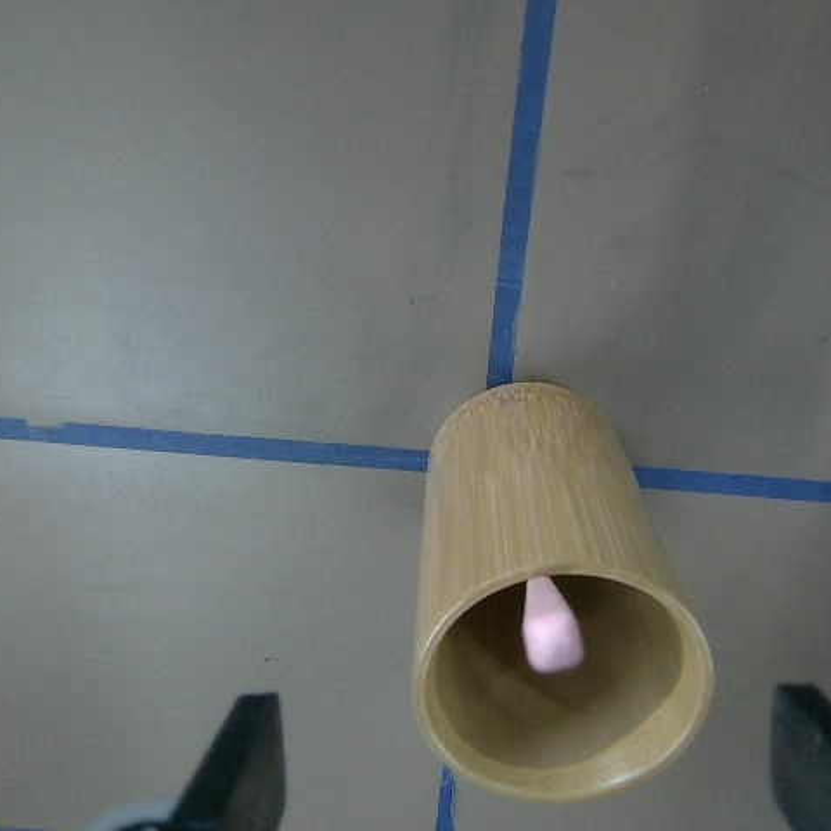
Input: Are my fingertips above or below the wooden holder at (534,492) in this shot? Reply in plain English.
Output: In the shot, the fingertips are below the wooden holder at (534,492).
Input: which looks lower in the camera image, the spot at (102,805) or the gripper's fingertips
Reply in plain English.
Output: The spot at (102,805) is lower in the camera image.
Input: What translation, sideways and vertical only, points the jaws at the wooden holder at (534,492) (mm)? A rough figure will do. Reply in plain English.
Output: You'd go 9 millimeters to the right and 26 millimeters up.
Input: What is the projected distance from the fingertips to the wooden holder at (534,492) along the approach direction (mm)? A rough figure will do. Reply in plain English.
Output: Approximately 80 millimeters.
